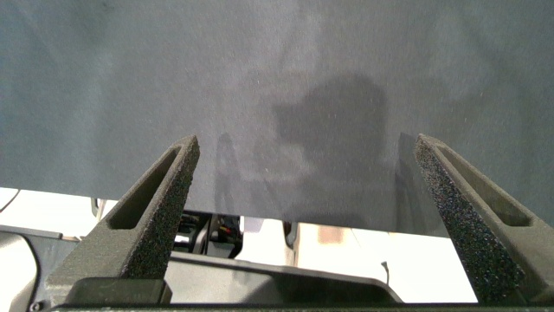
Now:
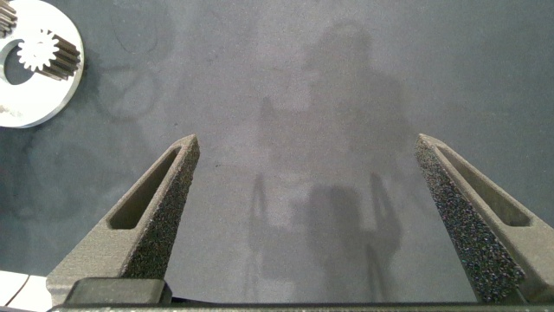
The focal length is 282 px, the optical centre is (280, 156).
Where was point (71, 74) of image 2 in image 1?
out of view
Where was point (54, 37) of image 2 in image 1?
out of view
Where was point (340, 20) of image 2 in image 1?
out of view
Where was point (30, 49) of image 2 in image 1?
out of view
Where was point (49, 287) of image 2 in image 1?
on the gripper
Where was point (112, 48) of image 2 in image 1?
out of view
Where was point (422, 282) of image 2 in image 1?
[491, 175]
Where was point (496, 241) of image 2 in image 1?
on the gripper
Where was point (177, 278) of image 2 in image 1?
[123, 178]
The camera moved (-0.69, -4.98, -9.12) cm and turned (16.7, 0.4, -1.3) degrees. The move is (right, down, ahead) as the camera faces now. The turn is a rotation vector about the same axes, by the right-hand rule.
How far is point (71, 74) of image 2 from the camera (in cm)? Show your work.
Match in image 1: out of view, so can't triangulate
Estimated depth ≈ 28.0 cm
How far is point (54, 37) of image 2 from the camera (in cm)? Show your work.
Match in image 1: out of view, so can't triangulate
Estimated depth ≈ 26.1 cm
